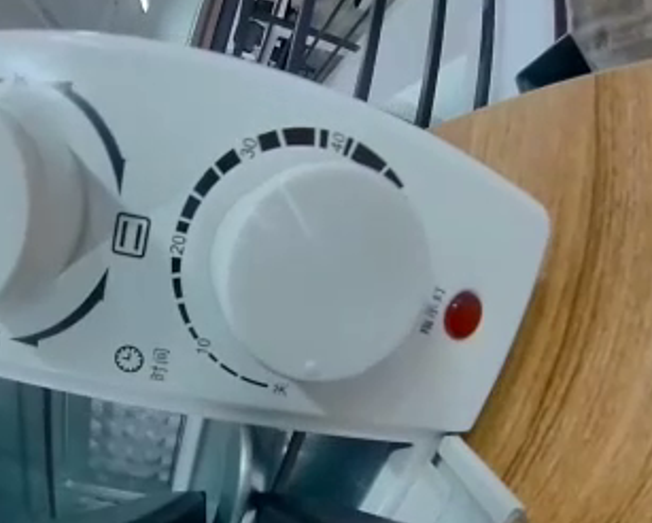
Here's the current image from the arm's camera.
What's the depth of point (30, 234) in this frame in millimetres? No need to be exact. 35
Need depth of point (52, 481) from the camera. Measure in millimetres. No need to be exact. 211
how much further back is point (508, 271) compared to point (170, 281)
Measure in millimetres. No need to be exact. 31
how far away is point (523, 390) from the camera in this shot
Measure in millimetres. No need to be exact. 104
